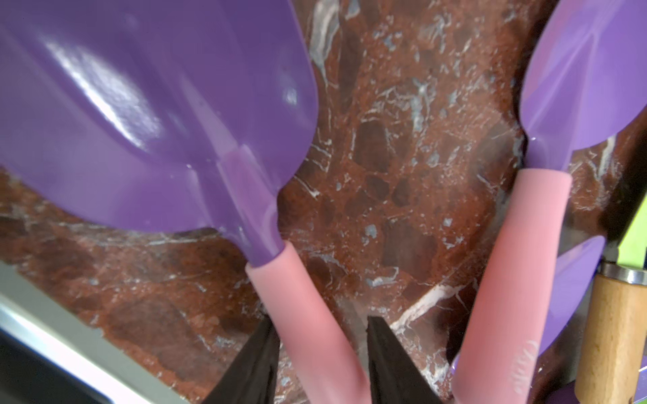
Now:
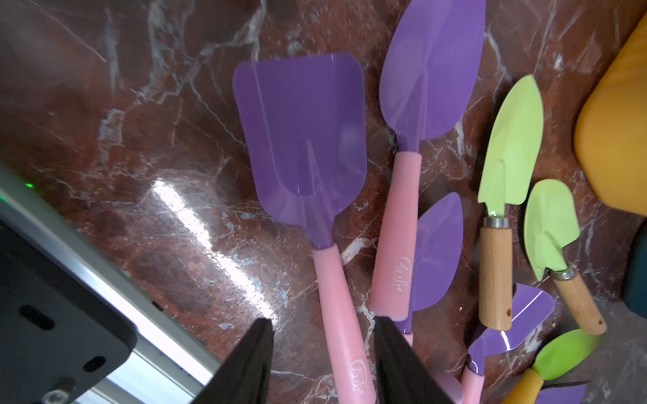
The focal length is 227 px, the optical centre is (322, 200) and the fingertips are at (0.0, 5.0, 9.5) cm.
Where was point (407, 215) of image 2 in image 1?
[540, 276]
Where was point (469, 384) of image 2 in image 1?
out of view
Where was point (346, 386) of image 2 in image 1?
out of view
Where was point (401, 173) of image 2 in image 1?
[533, 205]
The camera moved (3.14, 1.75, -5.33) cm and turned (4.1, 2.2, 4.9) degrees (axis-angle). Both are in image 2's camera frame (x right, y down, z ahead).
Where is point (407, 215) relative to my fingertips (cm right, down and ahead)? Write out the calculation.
Same point in image 1: (540, 276)
Lens distortion: small
Corrected for the turn = (540, 276) rotated by (-4.1, -2.2, -4.9) degrees = (535, 273)
Parallax in x = 535 - 407 = 128 px
Pixels from centre = 535 - 322 = 213 px
Depth = (focal length × move right - pixels from centre × move ahead) / parallax = (227 × 3.14 - 213 × (-5.33)) / 128 = (712.78 - (-1135.29)) / 128 = 1848.07 / 128 = 14.4 cm
Right of the camera = (x - centre x) × depth / focal length = (407 - 322) × 14.4 / 227 = 5.4 cm
Down from the camera = (y - centre y) × depth / focal length = (215 - 200) × 14.4 / 227 = 1.0 cm
Offset = (right, down, depth) - fingertips = (5.4, 1.0, 14.4) - (0.0, 5.0, 9.5) = (5.4, -4.0, 4.9) cm
Between the fingers? no
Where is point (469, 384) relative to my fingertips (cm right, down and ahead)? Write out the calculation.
Same point in image 1: out of view, so can't triangulate
Depth by eye ≈ 23.1 cm
Right of the camera ≈ 15.1 cm
Down from the camera ≈ 17.6 cm
Offset = (right, down, depth) - fingertips = (15.1, 17.6, 23.1) - (0.0, 5.0, 9.5) = (15.1, 12.6, 13.6) cm
Between the fingers? no
